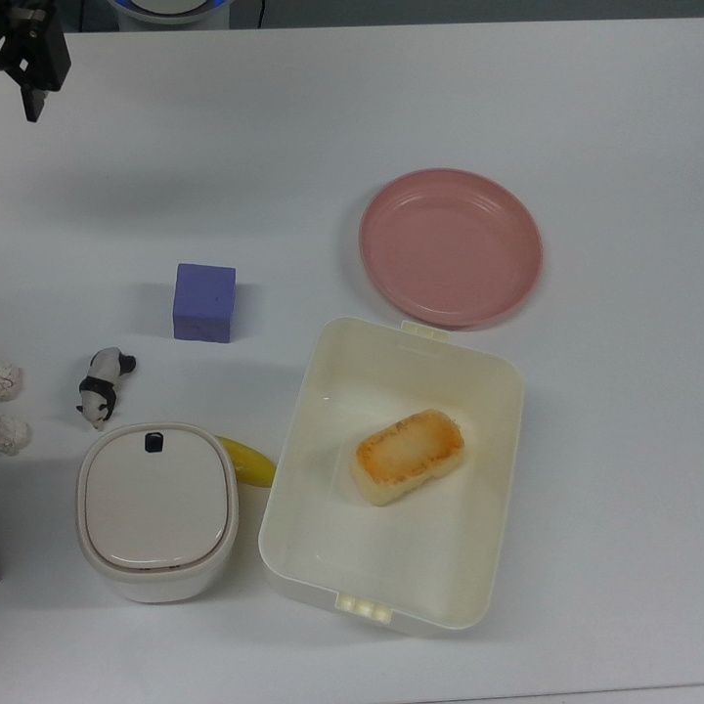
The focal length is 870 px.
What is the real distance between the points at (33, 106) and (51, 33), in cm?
7.2
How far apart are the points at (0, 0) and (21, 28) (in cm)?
2.3
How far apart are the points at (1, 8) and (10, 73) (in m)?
0.05
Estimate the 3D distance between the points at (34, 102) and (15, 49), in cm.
4.6
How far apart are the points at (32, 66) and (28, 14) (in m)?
0.05
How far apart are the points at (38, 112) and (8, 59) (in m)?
0.06
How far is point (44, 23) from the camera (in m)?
0.60
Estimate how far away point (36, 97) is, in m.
0.66
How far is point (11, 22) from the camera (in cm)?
60.3
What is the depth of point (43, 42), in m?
0.60
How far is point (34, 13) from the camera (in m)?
0.60
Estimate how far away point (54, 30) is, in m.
0.62
